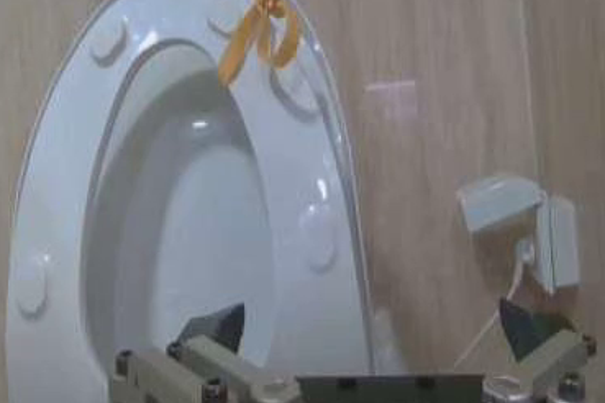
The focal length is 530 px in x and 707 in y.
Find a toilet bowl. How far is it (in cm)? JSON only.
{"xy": [182, 194], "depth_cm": 63.8}
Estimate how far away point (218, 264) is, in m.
0.625
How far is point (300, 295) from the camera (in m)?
0.498
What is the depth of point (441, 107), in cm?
88.1
